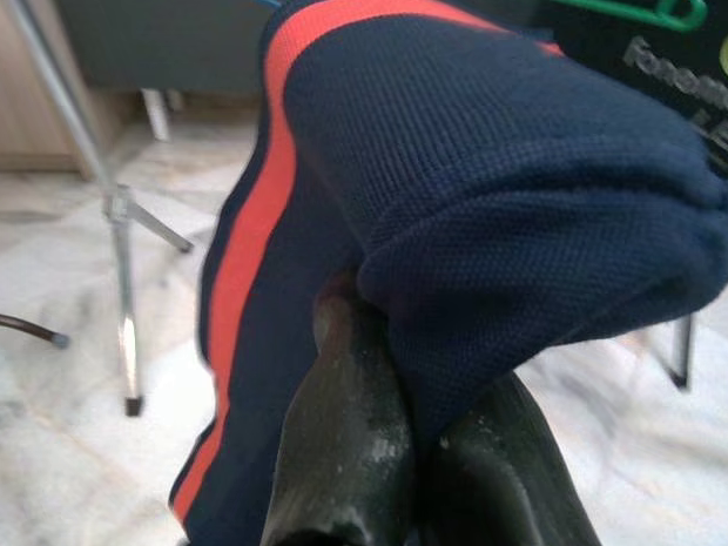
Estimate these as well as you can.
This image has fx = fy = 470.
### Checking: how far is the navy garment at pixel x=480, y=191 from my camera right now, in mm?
56 millimetres

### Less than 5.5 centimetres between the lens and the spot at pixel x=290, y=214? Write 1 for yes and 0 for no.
0

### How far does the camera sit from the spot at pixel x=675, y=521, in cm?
78.6 centimetres

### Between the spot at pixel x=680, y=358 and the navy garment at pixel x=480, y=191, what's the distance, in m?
1.174 metres

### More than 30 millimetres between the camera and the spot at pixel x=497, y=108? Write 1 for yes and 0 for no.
1

